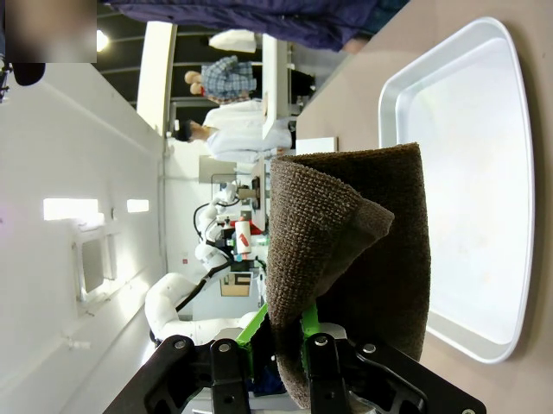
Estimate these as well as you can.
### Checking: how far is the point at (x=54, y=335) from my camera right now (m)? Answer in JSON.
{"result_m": 1.96}

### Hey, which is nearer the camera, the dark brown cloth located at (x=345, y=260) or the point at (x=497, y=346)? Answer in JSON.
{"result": "dark brown cloth located at (x=345, y=260)"}

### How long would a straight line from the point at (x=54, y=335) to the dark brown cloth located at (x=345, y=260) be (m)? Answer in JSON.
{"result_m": 2.77}

